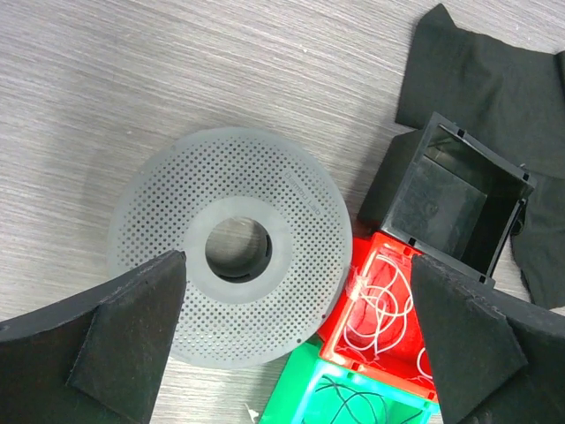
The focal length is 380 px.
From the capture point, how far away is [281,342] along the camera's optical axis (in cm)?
32.8

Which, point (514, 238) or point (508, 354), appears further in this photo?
point (514, 238)

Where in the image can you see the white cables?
[380, 305]

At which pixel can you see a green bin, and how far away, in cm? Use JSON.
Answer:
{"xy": [305, 389], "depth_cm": 33.0}

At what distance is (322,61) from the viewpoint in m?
0.390

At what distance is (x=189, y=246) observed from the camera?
305 millimetres

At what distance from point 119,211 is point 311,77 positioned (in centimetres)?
22.6

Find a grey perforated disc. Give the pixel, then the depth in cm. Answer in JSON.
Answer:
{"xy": [282, 202], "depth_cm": 32.2}

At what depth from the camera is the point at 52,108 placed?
33.6 cm

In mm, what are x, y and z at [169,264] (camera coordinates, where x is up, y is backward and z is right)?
(-18, -132, -38)

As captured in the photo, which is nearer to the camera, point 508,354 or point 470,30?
point 508,354

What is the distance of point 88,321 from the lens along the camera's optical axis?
84mm

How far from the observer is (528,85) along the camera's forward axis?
442 mm

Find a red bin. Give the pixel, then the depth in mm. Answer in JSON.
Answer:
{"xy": [335, 318], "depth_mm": 336}

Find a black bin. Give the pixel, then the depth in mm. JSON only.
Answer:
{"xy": [450, 200], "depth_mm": 435}

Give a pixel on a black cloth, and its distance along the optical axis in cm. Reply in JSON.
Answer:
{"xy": [547, 116], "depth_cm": 44.4}

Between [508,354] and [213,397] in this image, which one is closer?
[508,354]

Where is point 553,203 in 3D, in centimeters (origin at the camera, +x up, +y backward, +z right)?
(1.0, -44.7, 33.4)

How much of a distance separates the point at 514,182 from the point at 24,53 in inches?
18.45

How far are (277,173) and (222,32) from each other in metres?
0.156

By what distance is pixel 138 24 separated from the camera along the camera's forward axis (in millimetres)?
348

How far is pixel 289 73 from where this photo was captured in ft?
1.256

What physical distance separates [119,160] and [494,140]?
395mm
